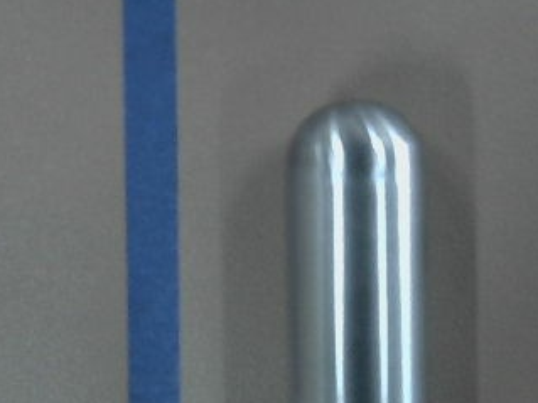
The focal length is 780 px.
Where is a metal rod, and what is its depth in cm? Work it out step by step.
Position in the image: (355, 166)
Endpoints: (293, 353), (421, 350)
Apparent size = √((421 - 293)² + (353 - 350)²) = 128 px
Actual size ≈ 2.2 cm
Distance = focal length · actual size / apparent size = 780 · 2.2 / 128 = 13.4 cm
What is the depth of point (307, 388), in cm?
13.7
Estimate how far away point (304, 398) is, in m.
0.138
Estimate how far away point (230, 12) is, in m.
0.146
